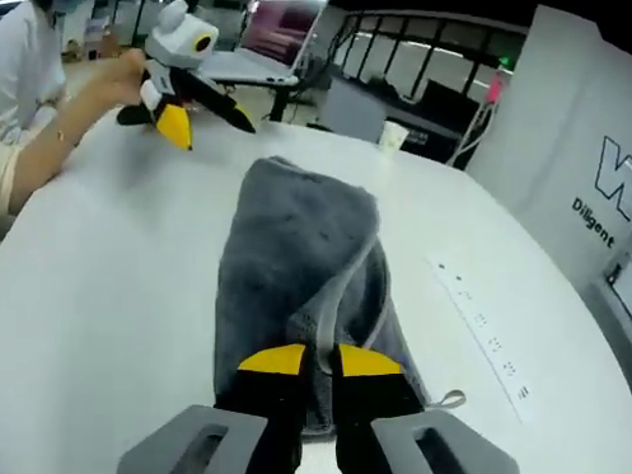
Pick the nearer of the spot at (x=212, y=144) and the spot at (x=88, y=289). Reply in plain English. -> Checking the spot at (x=212, y=144) against the spot at (x=88, y=289), the one with less depth is the spot at (x=88, y=289).
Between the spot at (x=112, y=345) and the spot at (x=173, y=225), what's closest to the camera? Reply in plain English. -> Between the spot at (x=112, y=345) and the spot at (x=173, y=225), the lens is nearest to the spot at (x=112, y=345).
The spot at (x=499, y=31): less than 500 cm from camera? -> yep
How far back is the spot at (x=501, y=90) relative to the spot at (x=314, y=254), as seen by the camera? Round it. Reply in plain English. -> Measured from the camera, the spot at (x=501, y=90) sits behind the spot at (x=314, y=254) by 150 cm.
